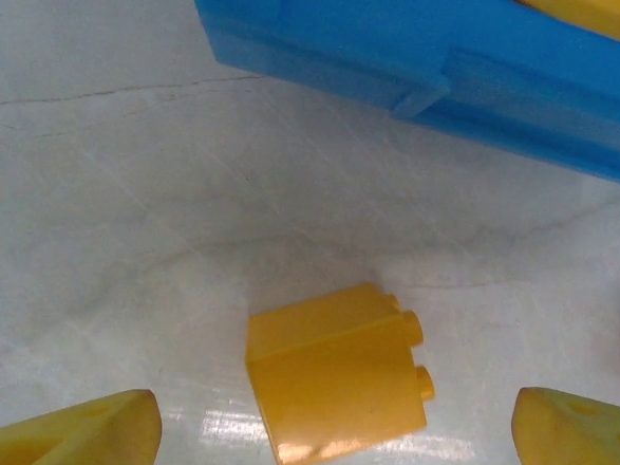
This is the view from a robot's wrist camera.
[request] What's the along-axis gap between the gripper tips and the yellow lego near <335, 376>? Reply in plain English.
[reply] Measured along the approach axis, the fingertips are short of the yellow lego near <335, 376> by 0.007 meters.
